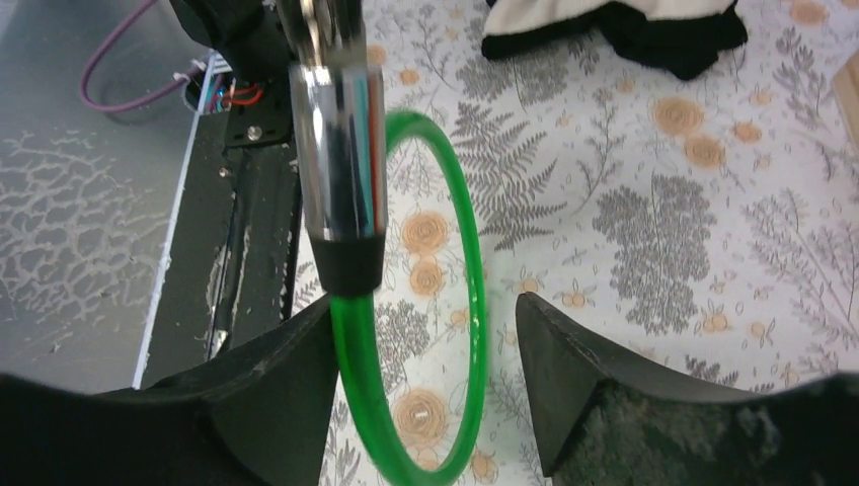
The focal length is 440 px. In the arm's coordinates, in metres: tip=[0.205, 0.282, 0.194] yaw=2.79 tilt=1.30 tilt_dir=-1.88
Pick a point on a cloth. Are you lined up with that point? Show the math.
Cloth: pixel (670, 34)
Where the gripper would land if lowered straight down: (475, 371)
Error right in the image ≈ 0.175 m
Error up in the image ≈ 0.263 m
Image right, in the arm's axes = (cos(yaw), sin(yaw)) = (cos(2.79), sin(2.79)) = (-0.939, 0.344)
Image up, in the arm's axes = (-sin(yaw), cos(yaw)) = (-0.344, -0.939)
Move = error right × image right + error up × image up = 0.175 × (-0.939, 0.344) + 0.263 × (-0.344, -0.939) = (-0.255, -0.187) m
Target = tip + move = (0.205, 0.282) + (-0.255, -0.187) = (-0.050, 0.095) m
Distance to move = √((-0.255)² + (-0.187)²) = 0.316 m
Lined up (within 0.02 m)? 0.316 ≥ 0.02, so no
